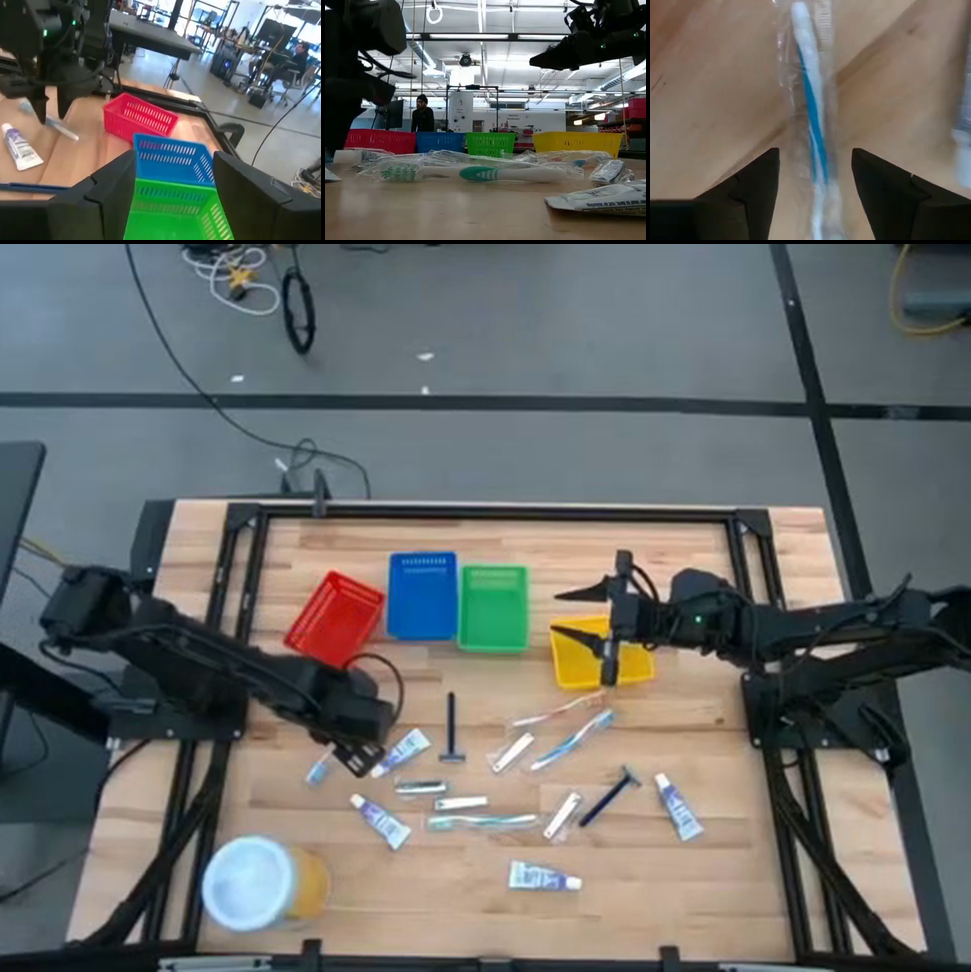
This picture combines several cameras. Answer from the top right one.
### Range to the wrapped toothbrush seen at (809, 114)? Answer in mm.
Around 110 mm.

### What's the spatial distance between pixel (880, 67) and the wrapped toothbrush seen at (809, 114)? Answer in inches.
1.7 in or so.

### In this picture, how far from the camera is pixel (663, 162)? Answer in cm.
It's 11.6 cm away.

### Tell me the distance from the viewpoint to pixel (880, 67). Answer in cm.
10.9 cm.

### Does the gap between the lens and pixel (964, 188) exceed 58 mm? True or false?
True

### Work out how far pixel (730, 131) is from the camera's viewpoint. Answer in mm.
The camera is 113 mm from pixel (730, 131).

